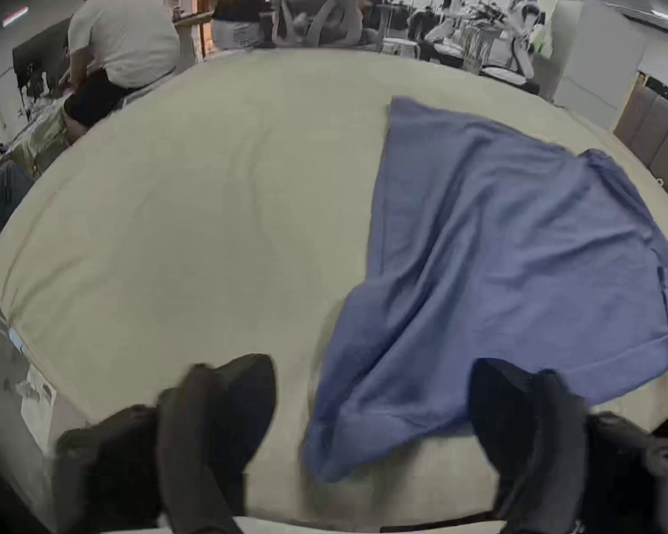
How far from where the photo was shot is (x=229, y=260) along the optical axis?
7.18 inches

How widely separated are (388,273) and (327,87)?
433 mm

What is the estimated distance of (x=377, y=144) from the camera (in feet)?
0.913

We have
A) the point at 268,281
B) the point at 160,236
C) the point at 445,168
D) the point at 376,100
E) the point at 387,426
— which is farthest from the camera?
the point at 376,100

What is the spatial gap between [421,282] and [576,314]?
150 millimetres

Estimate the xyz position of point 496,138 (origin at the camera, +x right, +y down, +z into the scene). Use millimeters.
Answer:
(251, -201, 307)

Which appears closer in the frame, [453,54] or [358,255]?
[358,255]

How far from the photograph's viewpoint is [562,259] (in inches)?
6.94

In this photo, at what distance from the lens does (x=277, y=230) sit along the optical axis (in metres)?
0.200

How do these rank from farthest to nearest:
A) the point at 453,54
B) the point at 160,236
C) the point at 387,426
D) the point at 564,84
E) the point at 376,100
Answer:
1. the point at 453,54
2. the point at 564,84
3. the point at 376,100
4. the point at 160,236
5. the point at 387,426

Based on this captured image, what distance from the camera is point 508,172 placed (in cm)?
25.2

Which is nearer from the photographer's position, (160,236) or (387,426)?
(387,426)

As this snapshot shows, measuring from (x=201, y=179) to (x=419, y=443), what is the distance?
0.980 feet

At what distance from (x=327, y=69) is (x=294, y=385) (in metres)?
0.672

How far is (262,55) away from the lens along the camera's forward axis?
0.695 m

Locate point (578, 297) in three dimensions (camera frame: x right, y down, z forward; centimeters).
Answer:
(21.5, 3.3, 15.4)

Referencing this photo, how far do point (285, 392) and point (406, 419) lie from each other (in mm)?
70

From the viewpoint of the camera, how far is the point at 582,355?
127 mm

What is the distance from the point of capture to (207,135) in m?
0.304

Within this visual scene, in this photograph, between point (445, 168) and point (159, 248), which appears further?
point (445, 168)

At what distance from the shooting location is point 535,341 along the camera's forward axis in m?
0.140

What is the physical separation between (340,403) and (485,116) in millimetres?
528

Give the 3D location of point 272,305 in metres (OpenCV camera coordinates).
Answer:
(-0.040, 0.025, 0.163)
